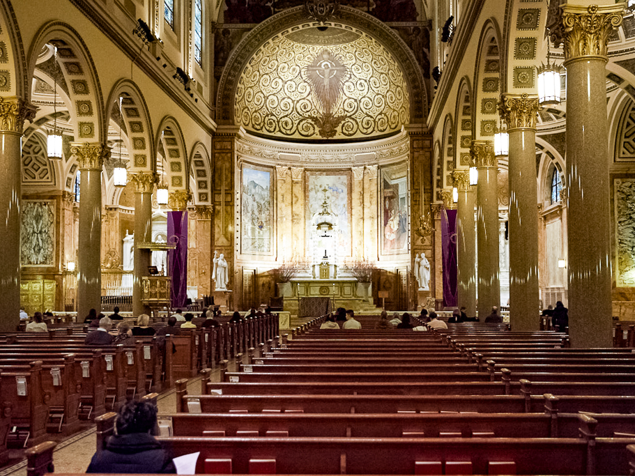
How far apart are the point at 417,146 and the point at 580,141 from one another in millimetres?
21290

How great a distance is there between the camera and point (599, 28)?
968 cm

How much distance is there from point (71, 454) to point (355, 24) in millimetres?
26918

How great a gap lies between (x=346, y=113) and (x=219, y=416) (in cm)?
3086

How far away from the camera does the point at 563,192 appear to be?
1011 inches

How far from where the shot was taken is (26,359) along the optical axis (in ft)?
27.2

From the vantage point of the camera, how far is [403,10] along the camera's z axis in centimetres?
3073

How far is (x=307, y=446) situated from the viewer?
3.83 metres

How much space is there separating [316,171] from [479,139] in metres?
16.9

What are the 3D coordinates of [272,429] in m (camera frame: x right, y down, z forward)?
(-0.31, 1.33, 4.49)

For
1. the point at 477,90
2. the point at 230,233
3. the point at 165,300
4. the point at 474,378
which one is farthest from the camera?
the point at 230,233

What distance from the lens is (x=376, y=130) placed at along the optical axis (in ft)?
111

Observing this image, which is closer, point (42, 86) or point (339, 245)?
point (42, 86)

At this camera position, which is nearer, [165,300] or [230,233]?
[165,300]

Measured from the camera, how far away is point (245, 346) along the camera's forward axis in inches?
706

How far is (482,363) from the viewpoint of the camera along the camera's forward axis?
724 centimetres

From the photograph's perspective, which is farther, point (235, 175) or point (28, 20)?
point (235, 175)

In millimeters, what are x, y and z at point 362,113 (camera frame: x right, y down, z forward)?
(2383, -6527, 34163)

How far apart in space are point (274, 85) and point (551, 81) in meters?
23.5

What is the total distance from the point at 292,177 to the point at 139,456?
31.4m

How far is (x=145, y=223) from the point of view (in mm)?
22827

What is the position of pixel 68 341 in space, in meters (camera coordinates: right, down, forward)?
(-4.28, 1.78, 11.16)

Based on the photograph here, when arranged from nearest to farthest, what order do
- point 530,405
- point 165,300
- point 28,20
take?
point 530,405 < point 28,20 < point 165,300
